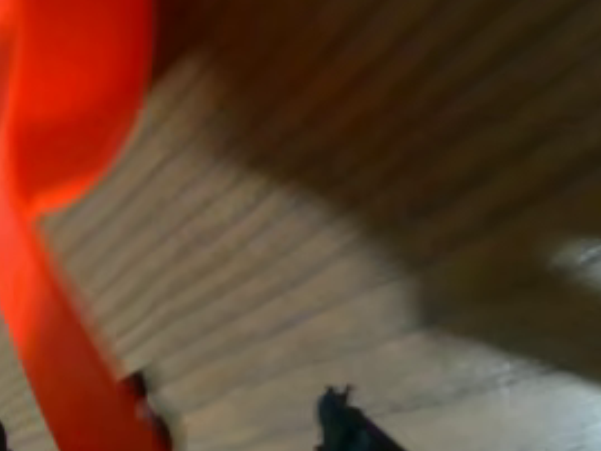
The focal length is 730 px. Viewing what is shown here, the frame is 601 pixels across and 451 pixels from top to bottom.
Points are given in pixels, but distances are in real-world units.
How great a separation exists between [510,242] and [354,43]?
3.4 centimetres

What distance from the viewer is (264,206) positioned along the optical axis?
12.5cm

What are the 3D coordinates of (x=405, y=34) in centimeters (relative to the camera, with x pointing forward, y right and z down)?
(10.2, 1.3, -2.6)

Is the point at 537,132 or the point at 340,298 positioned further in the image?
the point at 340,298

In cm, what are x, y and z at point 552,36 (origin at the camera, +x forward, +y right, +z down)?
(9.3, 2.9, -2.2)

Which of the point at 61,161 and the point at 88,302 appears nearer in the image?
the point at 61,161

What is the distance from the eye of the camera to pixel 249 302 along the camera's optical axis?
135mm

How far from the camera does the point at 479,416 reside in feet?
0.385

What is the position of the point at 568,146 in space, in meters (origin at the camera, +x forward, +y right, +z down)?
(0.097, 0.032, -0.010)

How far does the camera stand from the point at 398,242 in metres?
0.114

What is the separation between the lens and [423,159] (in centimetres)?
10.7

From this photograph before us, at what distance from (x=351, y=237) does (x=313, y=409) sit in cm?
3.7

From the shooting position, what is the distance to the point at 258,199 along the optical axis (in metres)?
0.126

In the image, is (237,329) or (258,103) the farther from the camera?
(237,329)

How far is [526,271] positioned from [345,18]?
4.2 cm

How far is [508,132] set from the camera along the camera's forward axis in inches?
3.93

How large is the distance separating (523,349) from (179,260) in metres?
0.064

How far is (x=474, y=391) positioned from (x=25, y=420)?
0.139 metres

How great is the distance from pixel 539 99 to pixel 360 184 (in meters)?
0.028

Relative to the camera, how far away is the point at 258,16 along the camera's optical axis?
113 mm

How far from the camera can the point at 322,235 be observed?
0.397 ft

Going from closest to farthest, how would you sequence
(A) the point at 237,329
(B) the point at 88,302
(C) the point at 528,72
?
1. (C) the point at 528,72
2. (A) the point at 237,329
3. (B) the point at 88,302

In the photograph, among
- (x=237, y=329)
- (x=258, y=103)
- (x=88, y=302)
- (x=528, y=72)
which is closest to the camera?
(x=528, y=72)
